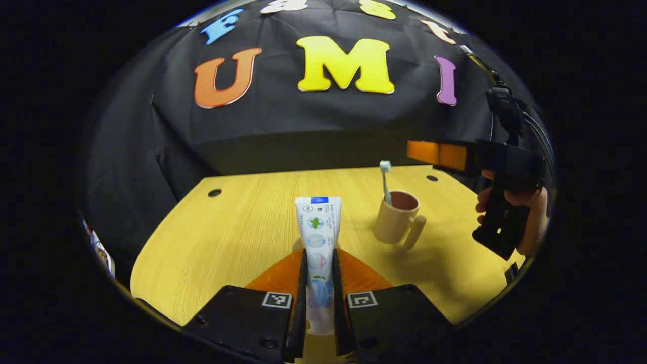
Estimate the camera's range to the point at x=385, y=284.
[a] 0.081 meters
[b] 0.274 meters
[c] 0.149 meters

a

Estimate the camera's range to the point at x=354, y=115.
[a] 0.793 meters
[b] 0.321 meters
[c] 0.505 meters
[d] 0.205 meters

c

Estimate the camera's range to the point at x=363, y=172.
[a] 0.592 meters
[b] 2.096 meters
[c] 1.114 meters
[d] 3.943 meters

a

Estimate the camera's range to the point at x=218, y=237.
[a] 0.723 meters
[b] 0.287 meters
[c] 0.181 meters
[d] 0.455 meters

b

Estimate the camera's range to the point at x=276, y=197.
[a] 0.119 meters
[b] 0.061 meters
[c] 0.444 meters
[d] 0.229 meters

c

